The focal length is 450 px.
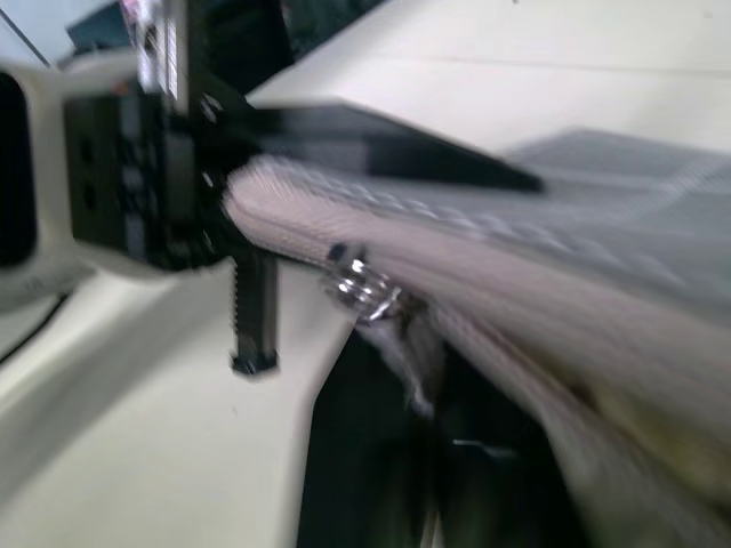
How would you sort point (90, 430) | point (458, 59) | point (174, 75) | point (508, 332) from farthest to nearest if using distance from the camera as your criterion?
point (458, 59)
point (90, 430)
point (174, 75)
point (508, 332)

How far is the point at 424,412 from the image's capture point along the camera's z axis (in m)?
0.061

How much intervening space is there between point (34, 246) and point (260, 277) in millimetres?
54

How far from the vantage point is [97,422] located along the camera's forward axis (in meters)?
0.224

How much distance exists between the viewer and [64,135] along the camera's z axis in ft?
0.334

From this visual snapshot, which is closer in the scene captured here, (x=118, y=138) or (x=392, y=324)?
(x=392, y=324)

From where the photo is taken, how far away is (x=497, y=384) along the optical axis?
0.059m

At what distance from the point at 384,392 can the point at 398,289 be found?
14 mm

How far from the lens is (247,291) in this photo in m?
0.127

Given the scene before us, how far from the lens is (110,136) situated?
0.096 meters

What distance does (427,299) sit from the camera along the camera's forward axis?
56 mm

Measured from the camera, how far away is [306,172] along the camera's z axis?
0.239 feet

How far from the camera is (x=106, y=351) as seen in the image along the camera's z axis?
26.3cm

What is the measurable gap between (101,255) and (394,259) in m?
0.080

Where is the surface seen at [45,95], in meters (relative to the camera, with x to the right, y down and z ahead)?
(-0.071, -0.040, 0.100)

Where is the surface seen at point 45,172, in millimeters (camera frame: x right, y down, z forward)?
(-73, -23, 103)

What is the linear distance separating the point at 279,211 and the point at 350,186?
0.012 m

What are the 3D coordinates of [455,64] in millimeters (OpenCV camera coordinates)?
(70, -153, 326)

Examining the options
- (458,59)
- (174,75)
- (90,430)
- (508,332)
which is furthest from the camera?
(458,59)

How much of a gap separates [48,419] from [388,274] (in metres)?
0.263

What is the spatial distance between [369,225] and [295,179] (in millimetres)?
15

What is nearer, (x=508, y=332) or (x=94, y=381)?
(x=508, y=332)
